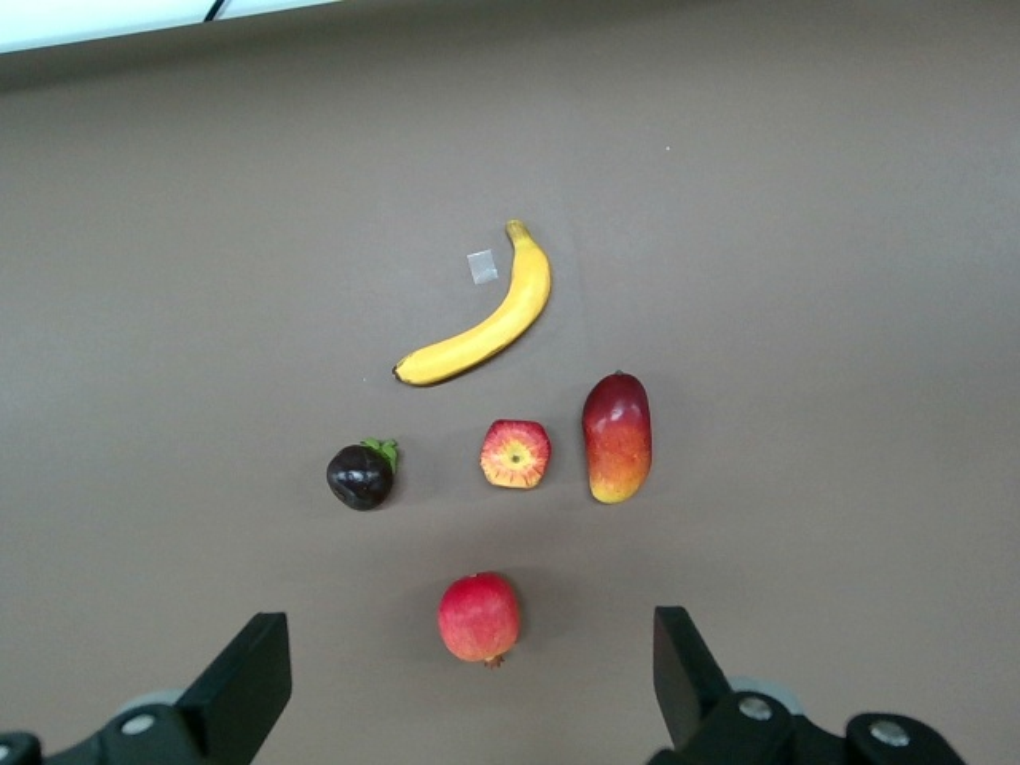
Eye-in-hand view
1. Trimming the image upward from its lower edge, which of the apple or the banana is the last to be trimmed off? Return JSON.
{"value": "the banana"}
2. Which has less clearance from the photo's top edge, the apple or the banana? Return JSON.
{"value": "the banana"}
